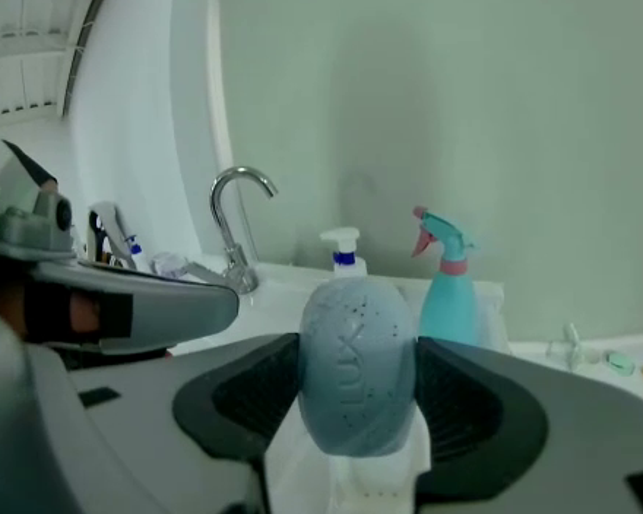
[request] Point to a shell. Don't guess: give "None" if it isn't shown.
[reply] None
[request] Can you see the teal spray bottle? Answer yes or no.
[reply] Yes.
